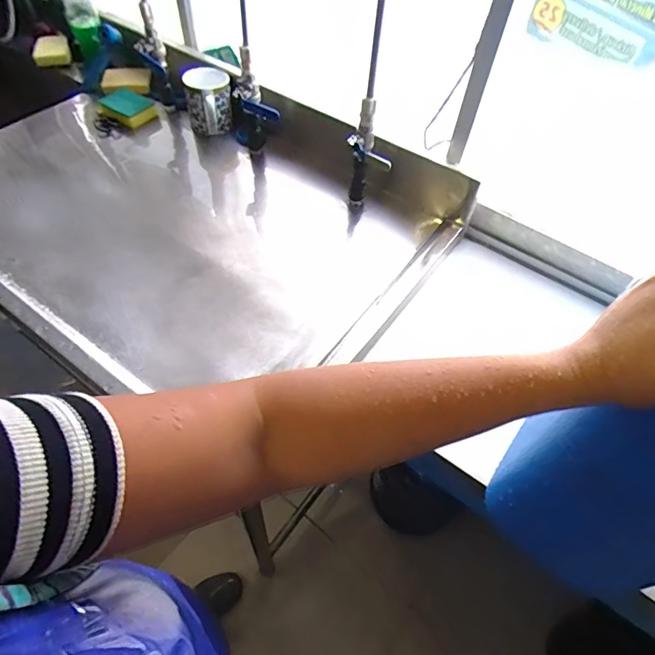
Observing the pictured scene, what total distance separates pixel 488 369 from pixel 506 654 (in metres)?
1.117

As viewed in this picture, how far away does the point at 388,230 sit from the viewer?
0.820 metres

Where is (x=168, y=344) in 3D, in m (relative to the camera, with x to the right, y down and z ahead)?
(-0.217, 0.023, 0.617)

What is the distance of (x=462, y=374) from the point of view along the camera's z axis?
29.8 centimetres

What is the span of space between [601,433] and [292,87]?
75.9 cm

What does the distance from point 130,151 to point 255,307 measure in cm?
44.9

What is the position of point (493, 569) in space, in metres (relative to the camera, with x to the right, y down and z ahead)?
(0.414, 0.603, 1.127)

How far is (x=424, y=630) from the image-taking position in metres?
1.105

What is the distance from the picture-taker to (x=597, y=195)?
72.3cm

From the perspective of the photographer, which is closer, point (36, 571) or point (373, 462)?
point (36, 571)

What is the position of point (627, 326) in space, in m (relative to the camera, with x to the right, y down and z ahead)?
(0.182, -0.001, 0.275)

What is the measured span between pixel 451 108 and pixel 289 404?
0.633 metres

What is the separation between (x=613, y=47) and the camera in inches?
21.83

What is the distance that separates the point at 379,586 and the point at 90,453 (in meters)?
1.150

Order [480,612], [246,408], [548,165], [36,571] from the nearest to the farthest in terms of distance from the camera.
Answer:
[36,571] < [246,408] < [548,165] < [480,612]

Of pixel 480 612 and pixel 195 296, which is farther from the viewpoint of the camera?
pixel 480 612

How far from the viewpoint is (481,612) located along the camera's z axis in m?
1.107

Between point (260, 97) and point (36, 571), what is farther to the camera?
point (260, 97)

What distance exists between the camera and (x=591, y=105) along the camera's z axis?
0.657m

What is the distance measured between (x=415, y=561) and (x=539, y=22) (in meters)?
1.168

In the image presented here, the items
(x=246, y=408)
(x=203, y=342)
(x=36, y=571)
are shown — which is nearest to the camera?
(x=36, y=571)

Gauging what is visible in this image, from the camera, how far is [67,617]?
203 mm

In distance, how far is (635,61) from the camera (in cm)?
55.2
